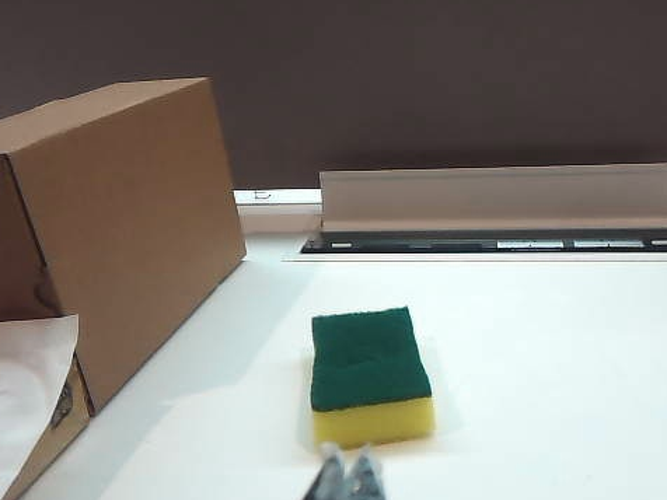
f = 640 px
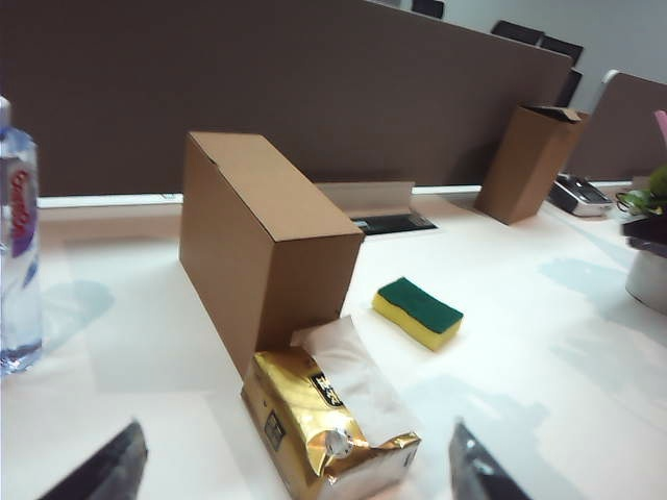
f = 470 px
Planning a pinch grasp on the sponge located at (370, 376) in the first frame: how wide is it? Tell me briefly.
About 0.068 metres.

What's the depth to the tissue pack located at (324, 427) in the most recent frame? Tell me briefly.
Close to 0.371 metres.

